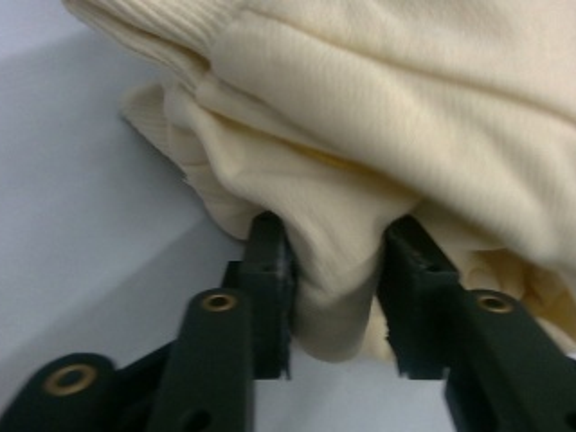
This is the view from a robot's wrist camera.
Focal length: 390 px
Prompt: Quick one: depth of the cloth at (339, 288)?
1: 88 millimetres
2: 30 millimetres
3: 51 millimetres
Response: 1

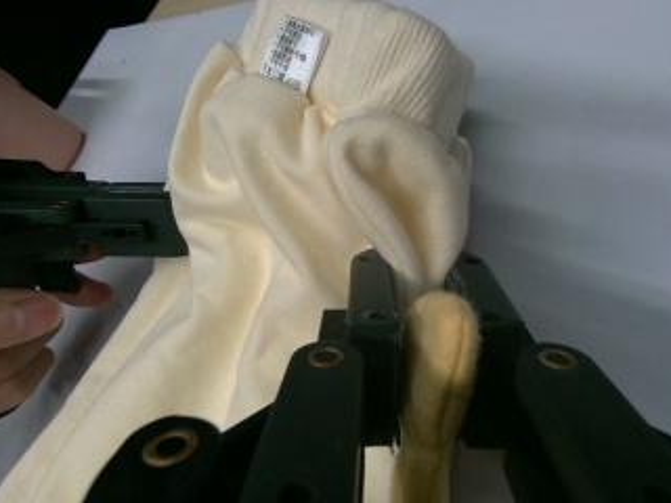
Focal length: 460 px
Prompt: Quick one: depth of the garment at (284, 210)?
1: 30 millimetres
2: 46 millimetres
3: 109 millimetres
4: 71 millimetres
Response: 3

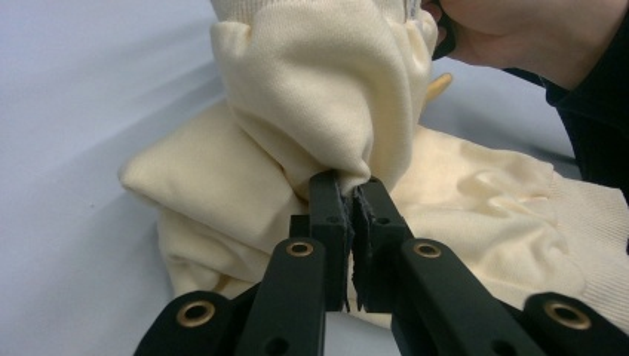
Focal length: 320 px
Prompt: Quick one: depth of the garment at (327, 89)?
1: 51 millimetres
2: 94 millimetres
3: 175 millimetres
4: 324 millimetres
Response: 2

